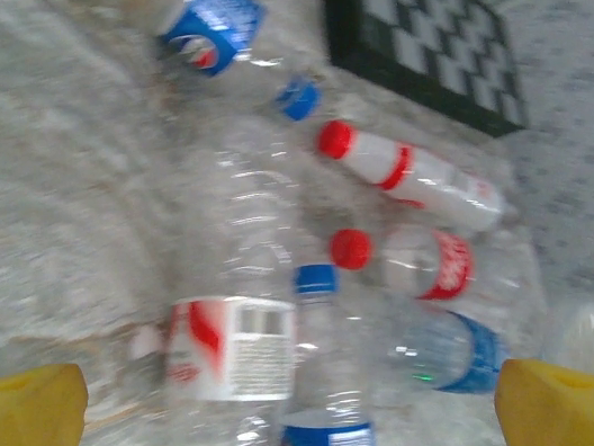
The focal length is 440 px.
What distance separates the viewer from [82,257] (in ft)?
0.754

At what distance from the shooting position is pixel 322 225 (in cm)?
35.9

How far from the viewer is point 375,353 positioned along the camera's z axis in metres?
0.367

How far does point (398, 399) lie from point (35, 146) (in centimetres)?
32.7

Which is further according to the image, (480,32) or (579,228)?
(579,228)

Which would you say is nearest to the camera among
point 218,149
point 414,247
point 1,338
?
point 1,338

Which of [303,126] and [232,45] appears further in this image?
[303,126]

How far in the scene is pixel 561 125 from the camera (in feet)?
2.239

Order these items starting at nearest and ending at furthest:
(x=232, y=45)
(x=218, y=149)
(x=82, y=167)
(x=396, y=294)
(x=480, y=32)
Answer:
(x=82, y=167) < (x=232, y=45) < (x=218, y=149) < (x=396, y=294) < (x=480, y=32)

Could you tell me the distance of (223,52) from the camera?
0.892 ft

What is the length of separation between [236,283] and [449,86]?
373 mm

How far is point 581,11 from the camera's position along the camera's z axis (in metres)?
0.661

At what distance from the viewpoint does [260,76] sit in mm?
300

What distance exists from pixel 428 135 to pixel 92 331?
414 mm

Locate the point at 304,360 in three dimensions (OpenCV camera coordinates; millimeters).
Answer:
(5, 94, 302)

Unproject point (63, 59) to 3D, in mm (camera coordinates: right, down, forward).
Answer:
(-134, -94, 246)

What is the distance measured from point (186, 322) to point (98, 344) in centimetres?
4.9

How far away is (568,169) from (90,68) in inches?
26.81

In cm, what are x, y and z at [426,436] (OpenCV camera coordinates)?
(11.3, 18.6, 38.8)

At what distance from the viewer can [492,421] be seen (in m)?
0.458

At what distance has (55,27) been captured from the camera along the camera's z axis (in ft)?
0.810

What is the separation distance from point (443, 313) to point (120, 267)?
26.9cm

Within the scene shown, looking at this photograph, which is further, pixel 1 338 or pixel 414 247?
pixel 414 247
